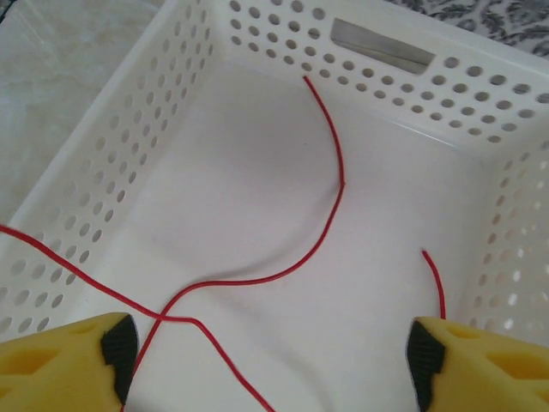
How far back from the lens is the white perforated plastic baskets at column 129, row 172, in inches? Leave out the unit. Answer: 8.7
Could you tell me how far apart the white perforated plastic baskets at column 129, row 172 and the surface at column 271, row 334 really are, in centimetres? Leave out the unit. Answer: 14.1
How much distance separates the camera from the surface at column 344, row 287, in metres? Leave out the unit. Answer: 0.227
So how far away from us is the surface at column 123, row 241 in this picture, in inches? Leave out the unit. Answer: 9.1
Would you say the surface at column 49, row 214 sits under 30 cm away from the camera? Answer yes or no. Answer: yes
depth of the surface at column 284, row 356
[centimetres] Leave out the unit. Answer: 21.3
